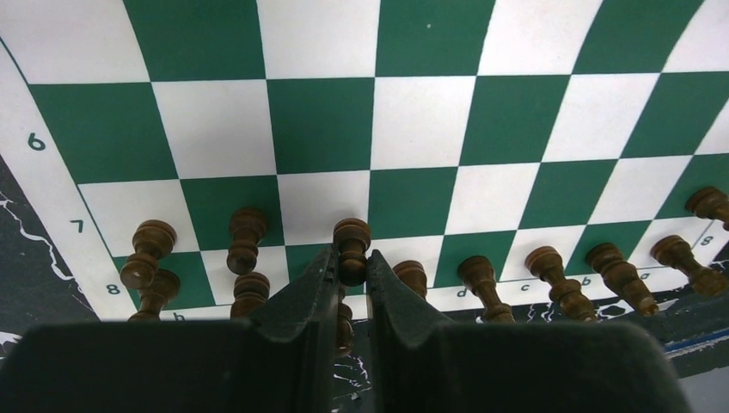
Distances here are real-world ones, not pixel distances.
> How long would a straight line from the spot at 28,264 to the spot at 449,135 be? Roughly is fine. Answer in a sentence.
I'd say 185 mm.
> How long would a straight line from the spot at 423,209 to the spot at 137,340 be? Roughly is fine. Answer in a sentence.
I'd say 141 mm.
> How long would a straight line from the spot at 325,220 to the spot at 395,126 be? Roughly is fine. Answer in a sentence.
I'd say 51 mm.
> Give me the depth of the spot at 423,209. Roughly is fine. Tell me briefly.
164 mm or so.
